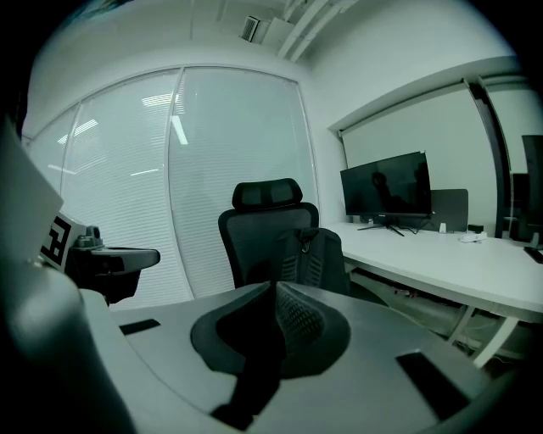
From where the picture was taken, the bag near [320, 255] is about 480 mm away.
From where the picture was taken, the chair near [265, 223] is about 687 mm away.
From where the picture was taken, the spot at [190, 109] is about 708 mm away.
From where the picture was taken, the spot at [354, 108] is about 865 mm away.
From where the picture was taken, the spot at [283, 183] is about 707 mm away.
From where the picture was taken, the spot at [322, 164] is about 1194 mm away.
